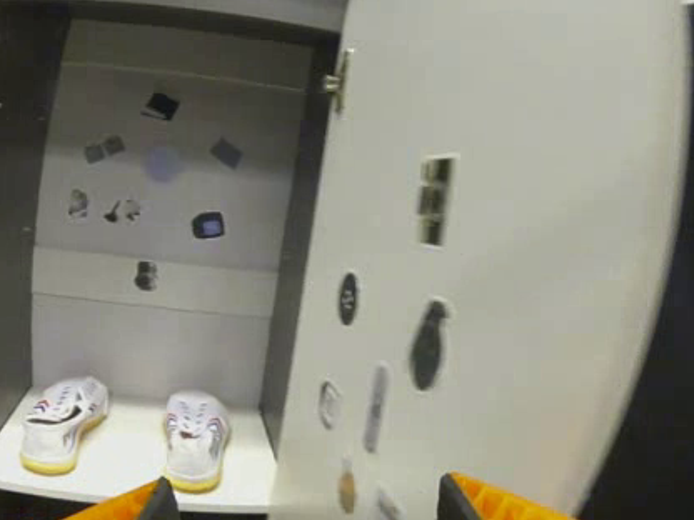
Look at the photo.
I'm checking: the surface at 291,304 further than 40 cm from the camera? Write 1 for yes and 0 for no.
1
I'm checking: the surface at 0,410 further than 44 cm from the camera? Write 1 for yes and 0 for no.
1
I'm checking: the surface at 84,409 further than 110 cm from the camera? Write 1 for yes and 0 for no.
0
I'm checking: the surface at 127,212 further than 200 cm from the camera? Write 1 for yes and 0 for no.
0
